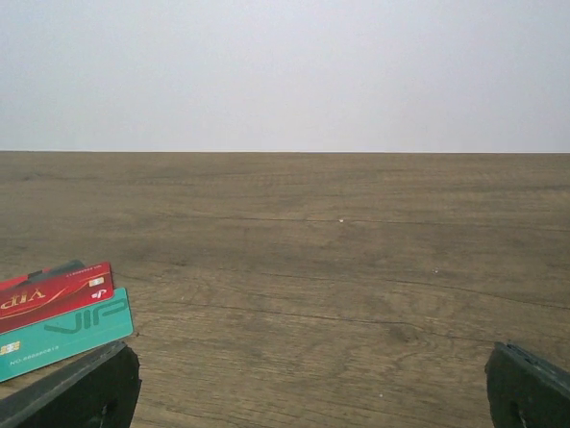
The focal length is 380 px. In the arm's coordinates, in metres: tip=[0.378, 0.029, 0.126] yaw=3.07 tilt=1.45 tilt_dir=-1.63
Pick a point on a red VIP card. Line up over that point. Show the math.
Red VIP card: at (35, 302)
Where the gripper would land: below the picture
Error right in the picture ≈ -0.219 m
Error up in the picture ≈ 0.148 m
Picture right, in the arm's axes = (cos(yaw), sin(yaw)) = (cos(3.07), sin(3.07)) = (-0.997, 0.072)
Picture up, in the arm's axes = (-sin(yaw), cos(yaw)) = (-0.072, -0.997)
Move = error right × picture right + error up × picture up = -0.219 × (-0.997, 0.072) + 0.148 × (-0.072, -0.997) = (0.208, -0.163) m
New position = tip + move = (0.378, 0.029) + (0.208, -0.163) = (0.586, -0.134) m
Distance to move = √(0.208² + (-0.163)²) = 0.264 m
Lined up before the move (within 0.02 m)? 0.264 ≥ 0.02, so no
